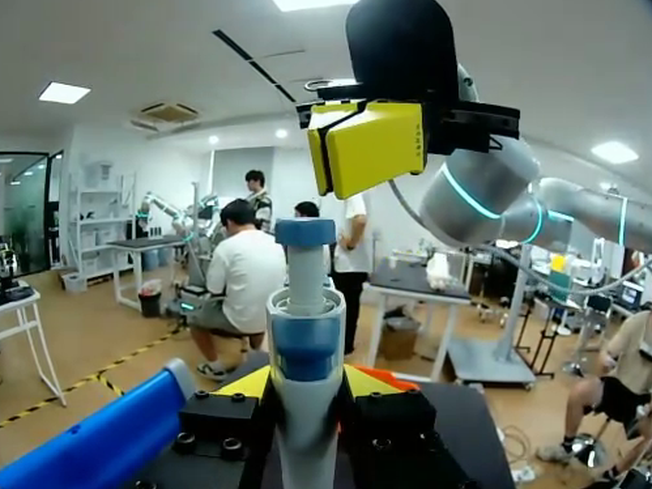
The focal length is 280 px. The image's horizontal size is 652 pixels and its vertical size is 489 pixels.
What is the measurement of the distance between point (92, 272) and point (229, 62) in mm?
3536

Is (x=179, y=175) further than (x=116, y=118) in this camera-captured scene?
Yes

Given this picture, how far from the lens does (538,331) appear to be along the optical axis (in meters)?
2.895

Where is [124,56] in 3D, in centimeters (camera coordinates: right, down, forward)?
(-177.8, -179.6, 159.6)

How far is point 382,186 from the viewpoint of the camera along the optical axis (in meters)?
5.141

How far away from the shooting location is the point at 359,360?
224.6 centimetres

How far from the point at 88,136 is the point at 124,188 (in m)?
1.264

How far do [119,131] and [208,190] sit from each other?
272.4 cm

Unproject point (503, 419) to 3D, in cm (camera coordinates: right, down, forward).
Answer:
(126.3, 115.6, 133.5)

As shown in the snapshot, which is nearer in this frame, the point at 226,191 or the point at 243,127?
the point at 243,127

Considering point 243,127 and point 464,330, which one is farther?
point 243,127

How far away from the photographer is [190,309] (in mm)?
2503

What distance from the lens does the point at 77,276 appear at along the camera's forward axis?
2.773 metres

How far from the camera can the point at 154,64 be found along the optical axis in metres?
1.906

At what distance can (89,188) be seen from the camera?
3.092 metres

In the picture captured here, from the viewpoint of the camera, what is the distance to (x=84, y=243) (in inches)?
118.59

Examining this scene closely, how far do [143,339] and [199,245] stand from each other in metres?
1.168
